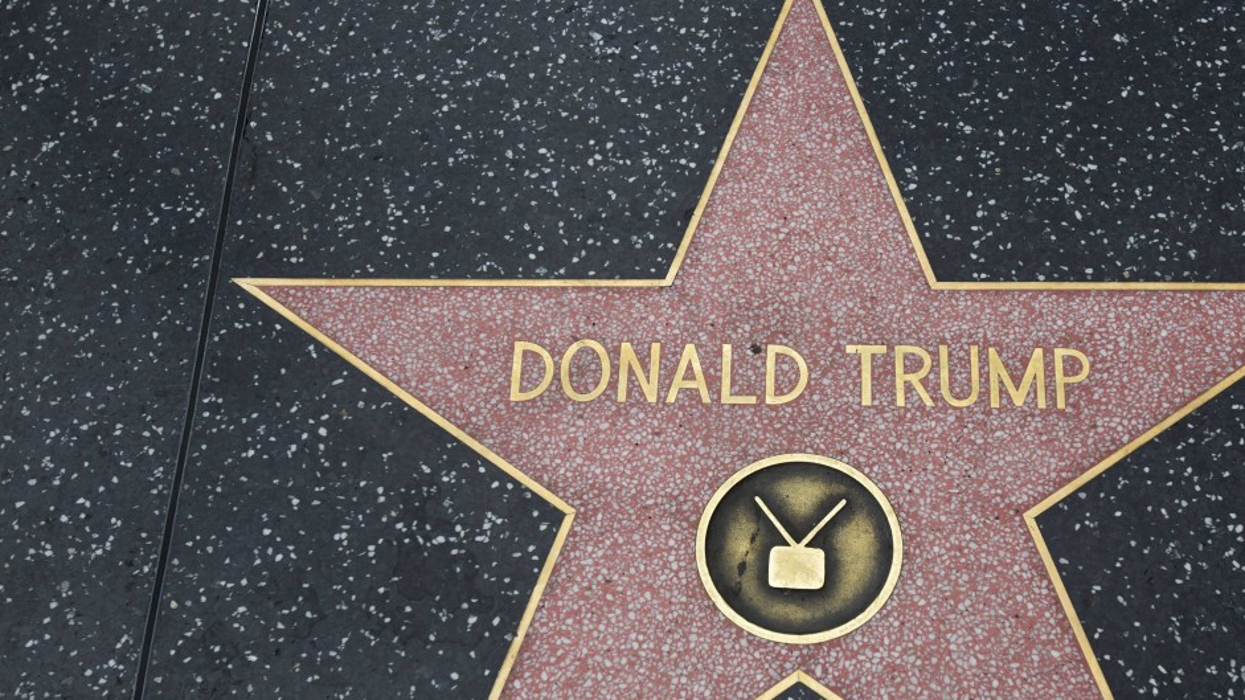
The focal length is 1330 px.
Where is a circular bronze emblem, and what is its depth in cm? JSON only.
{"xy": [798, 549], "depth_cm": 96.5}
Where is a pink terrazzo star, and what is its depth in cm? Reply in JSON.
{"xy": [937, 471], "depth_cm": 98.3}
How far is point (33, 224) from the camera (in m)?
1.066
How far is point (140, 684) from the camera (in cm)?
95.4
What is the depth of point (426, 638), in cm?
95.9
